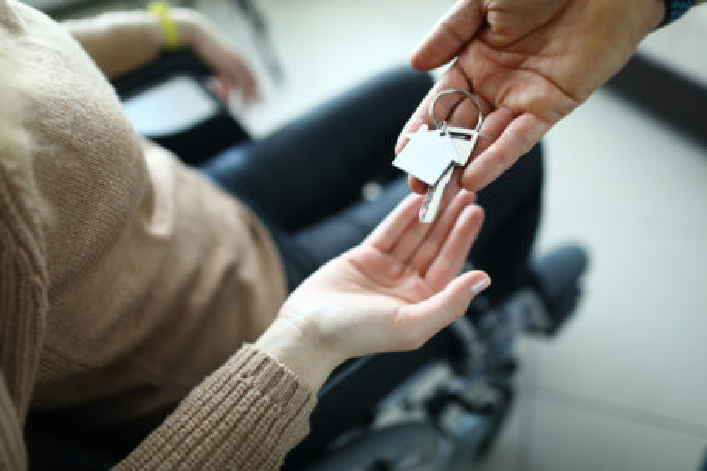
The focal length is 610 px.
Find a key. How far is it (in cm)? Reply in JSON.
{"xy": [434, 197], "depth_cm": 32.0}
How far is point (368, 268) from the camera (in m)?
0.373
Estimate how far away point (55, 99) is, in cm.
31.4
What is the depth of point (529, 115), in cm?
34.3
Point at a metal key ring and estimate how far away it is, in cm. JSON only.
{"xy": [464, 93], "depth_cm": 35.4}
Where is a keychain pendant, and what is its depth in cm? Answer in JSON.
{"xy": [427, 154], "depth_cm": 32.1}
